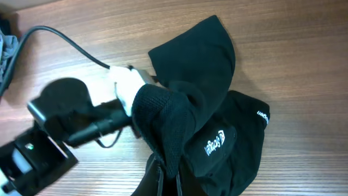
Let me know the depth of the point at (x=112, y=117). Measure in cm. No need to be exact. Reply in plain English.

Relative to the camera, the point at (x=112, y=117) sits at a depth of 29 cm.

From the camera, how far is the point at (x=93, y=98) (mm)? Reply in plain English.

The z-distance from the camera to the point at (x=93, y=98) is 489 mm.

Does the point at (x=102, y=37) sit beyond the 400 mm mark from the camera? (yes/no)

yes

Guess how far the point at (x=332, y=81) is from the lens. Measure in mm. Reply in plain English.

The camera is separated from the point at (x=332, y=81) by 381 mm.

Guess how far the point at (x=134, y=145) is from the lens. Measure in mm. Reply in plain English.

The z-distance from the camera to the point at (x=134, y=145) is 444 mm.

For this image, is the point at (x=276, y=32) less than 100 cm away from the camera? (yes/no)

yes

